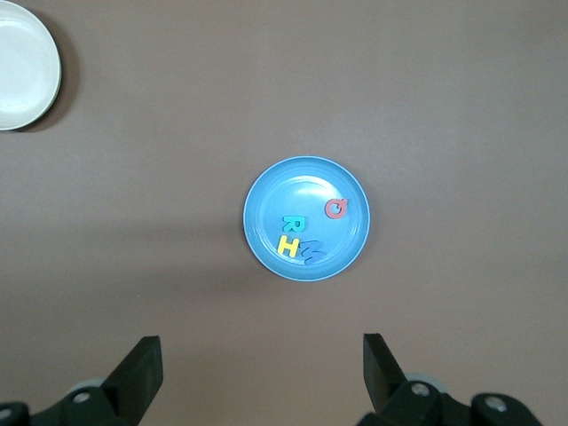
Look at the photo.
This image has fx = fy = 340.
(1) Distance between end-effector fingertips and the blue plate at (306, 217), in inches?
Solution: ~15.6 inches.
